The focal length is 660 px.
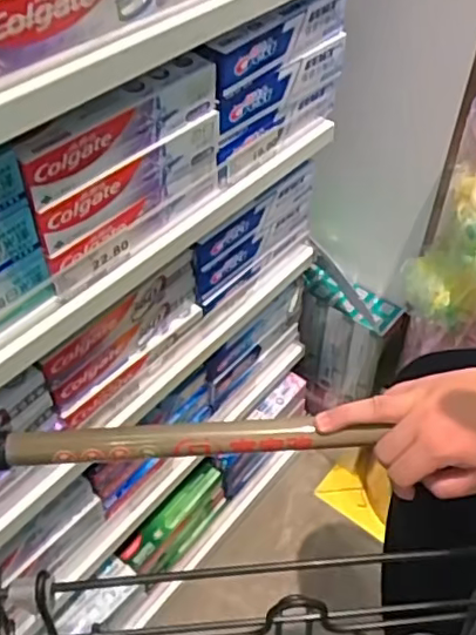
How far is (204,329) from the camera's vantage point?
0.912 meters

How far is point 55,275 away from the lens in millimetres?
626

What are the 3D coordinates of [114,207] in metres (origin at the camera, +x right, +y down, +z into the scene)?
(-0.118, -0.106, 0.643)

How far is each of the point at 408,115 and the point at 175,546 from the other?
839 millimetres

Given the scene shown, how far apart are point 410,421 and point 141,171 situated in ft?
1.148

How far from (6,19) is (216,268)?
438 millimetres

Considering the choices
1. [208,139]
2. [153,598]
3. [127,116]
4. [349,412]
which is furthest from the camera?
[153,598]

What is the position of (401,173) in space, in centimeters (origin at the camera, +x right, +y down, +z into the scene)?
(29.3, -25.8, 115.2)

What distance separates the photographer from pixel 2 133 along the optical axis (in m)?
0.504

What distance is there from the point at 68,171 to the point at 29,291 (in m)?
0.116

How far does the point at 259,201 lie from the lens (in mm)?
844

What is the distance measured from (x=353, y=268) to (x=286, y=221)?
0.302 metres

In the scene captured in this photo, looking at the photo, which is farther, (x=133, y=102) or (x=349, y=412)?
(x=133, y=102)

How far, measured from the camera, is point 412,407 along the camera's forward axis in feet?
1.660

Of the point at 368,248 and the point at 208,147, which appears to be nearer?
the point at 208,147

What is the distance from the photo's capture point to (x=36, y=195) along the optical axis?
0.565 m

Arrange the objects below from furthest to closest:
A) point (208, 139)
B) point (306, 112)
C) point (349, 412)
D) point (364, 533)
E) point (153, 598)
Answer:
point (364, 533) > point (153, 598) > point (306, 112) > point (208, 139) > point (349, 412)

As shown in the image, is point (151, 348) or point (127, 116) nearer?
point (127, 116)

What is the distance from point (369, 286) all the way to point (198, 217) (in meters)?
0.541

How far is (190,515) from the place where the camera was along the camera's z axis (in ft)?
3.736

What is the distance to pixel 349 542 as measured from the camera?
1.380 meters

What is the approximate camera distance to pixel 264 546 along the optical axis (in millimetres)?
1381

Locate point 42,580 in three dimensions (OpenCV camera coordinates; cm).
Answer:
(-14.1, 19.1, 49.7)
